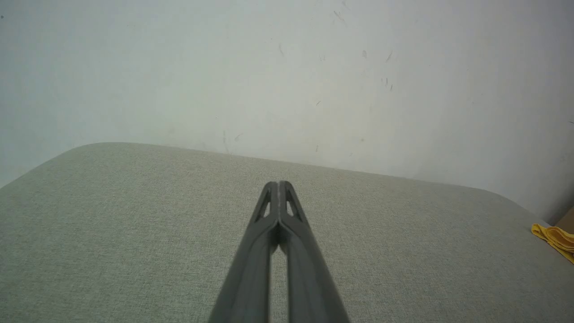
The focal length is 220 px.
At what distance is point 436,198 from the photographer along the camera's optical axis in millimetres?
397

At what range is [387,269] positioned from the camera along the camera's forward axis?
0.245 m

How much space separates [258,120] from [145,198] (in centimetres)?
35.9

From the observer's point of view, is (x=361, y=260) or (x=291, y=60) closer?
(x=361, y=260)

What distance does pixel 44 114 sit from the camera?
22.97 inches

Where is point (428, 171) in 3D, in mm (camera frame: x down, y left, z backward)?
(49, -447, -686)

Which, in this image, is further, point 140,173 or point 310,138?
point 310,138

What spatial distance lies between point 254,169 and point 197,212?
149 mm

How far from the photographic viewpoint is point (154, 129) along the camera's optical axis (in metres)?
0.608

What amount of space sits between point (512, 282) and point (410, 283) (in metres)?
0.143

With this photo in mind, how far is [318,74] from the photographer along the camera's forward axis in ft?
1.784

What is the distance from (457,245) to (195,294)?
0.329m

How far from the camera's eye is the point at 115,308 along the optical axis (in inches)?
6.98

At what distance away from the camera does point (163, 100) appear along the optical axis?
569mm

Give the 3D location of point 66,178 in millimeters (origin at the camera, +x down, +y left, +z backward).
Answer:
(35, 338, -328)

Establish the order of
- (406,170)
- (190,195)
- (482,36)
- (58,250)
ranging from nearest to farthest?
1. (58,250)
2. (190,195)
3. (482,36)
4. (406,170)

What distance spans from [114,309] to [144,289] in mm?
25

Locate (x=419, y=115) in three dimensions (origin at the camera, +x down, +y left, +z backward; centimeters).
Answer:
(-11.0, -36.4, -59.9)

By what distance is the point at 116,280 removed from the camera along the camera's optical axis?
197mm

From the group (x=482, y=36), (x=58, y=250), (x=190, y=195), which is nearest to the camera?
(x=58, y=250)

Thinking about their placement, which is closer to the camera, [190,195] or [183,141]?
[190,195]

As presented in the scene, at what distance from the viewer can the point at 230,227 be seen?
0.267 metres

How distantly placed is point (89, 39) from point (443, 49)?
841 millimetres
